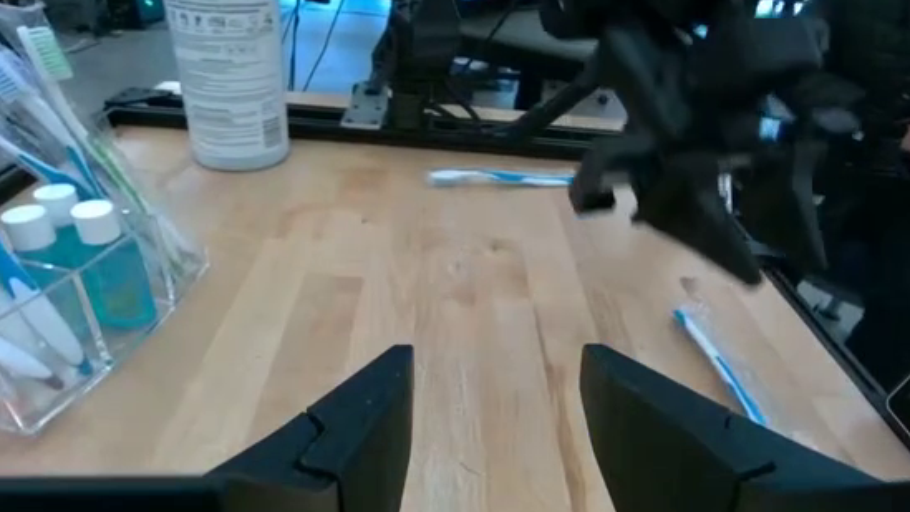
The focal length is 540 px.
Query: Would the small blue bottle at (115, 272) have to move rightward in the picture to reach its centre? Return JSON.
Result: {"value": "yes"}
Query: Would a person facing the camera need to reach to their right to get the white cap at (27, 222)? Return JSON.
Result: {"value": "yes"}
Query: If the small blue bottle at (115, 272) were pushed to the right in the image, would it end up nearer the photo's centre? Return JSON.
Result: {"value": "yes"}
